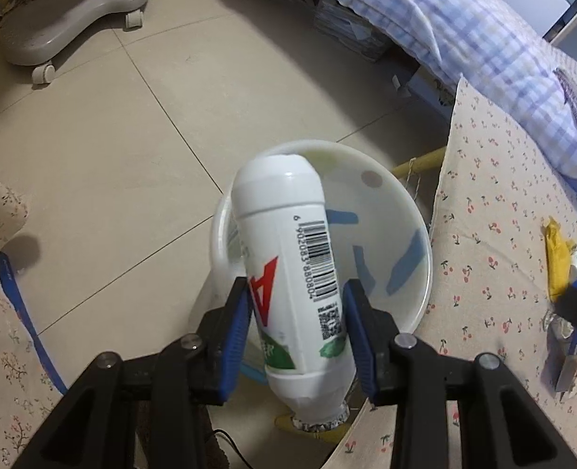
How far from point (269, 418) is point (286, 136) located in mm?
563

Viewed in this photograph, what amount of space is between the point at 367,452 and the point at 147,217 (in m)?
0.476

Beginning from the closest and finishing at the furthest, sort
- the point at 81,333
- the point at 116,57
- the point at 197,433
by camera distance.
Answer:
the point at 197,433 < the point at 81,333 < the point at 116,57

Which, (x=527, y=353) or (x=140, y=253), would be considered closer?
(x=527, y=353)

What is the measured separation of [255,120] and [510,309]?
0.587 m

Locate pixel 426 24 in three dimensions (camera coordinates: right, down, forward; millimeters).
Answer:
(277, -417, 419)

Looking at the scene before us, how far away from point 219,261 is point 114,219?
387mm

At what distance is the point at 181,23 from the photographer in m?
0.660

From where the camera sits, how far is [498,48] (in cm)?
36.5

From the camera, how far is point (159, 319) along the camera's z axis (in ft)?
1.401

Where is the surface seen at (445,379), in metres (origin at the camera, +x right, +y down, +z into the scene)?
(0.043, 0.041, 0.065)

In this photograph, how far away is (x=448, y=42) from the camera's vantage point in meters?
0.419

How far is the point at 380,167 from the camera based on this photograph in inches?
9.81

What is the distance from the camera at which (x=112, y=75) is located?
0.544 metres

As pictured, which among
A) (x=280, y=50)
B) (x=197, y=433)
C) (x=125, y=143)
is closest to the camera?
(x=197, y=433)

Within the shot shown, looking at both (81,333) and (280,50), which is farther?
(280,50)

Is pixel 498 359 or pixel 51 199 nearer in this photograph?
pixel 498 359

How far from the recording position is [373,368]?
0.228 ft

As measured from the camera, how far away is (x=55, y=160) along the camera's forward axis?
1.460 ft

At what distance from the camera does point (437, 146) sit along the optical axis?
2.505 feet

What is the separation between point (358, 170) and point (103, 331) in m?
0.452

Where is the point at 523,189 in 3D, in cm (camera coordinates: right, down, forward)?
(32.8, -5.7, 30.2)

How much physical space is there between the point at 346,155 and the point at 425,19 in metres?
0.456
